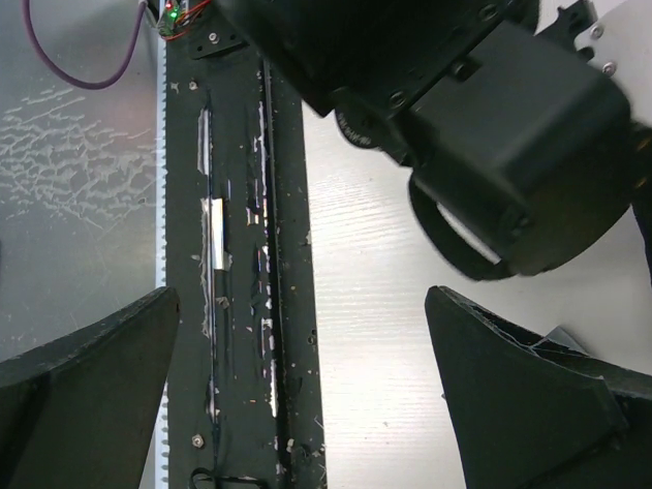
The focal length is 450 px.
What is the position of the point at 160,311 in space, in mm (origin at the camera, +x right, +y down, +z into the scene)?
(-48, 20, 128)

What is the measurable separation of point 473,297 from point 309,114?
21.8cm

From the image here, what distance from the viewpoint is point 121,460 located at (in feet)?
0.329

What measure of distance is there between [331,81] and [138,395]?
11.6 centimetres

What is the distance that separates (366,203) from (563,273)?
0.516ft

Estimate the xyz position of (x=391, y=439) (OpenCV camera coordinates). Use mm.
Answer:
(50, 150, 344)

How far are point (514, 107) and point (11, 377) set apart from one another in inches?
5.08

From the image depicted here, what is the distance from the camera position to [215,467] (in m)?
0.383

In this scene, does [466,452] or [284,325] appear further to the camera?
[284,325]

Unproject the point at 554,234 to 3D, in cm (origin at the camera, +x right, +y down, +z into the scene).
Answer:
(7.0, -0.3, 14.0)

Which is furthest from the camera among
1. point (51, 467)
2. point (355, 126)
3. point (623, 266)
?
point (623, 266)

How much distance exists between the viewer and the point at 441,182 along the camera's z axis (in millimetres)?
156

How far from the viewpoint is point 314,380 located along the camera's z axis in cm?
38.1

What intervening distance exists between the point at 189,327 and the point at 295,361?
108 millimetres

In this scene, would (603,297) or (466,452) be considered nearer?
(466,452)

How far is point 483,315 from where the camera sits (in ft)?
0.372

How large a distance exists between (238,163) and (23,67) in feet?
1.244

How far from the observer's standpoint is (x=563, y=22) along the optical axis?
22.5 centimetres

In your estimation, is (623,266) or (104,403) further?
(623,266)

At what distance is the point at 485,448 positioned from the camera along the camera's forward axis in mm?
103

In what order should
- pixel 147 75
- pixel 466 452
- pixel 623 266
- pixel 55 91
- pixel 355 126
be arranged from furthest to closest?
pixel 55 91 → pixel 147 75 → pixel 623 266 → pixel 355 126 → pixel 466 452

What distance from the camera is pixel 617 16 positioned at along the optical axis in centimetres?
20.1

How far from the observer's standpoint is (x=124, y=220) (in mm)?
465
